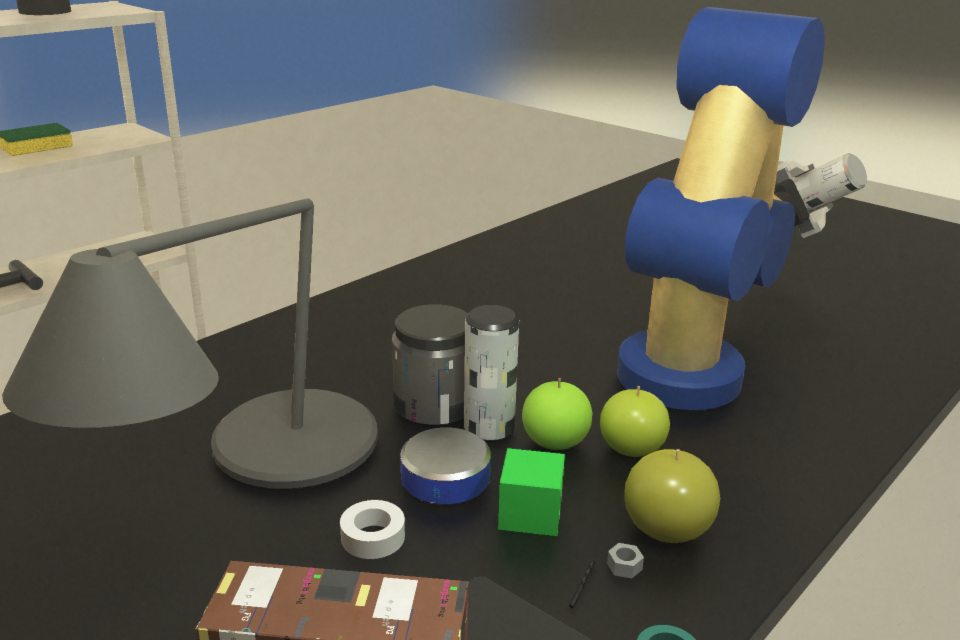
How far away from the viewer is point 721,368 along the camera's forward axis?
999 mm

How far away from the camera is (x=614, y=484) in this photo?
86.3 cm

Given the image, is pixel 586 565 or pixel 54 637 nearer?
pixel 54 637

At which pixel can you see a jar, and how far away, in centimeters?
[429, 364], 90.8 centimeters

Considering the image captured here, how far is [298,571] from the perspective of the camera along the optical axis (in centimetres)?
61.4

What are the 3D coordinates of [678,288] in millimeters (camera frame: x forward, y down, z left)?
(954, -33, -210)

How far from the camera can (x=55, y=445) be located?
2.962 ft

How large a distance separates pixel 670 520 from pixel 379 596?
0.274 meters

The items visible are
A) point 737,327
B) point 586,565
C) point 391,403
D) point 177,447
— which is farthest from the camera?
point 737,327

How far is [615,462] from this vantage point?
2.938 ft

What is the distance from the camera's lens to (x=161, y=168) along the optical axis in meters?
4.870

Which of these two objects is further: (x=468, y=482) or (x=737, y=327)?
(x=737, y=327)

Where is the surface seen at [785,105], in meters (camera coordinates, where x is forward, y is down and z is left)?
(0.897, -0.213, -0.304)

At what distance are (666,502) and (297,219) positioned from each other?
11.975ft

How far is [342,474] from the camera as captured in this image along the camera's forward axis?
85.8 cm

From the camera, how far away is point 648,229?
940 millimetres

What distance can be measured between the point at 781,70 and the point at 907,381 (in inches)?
16.24

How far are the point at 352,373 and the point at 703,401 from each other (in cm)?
39.6
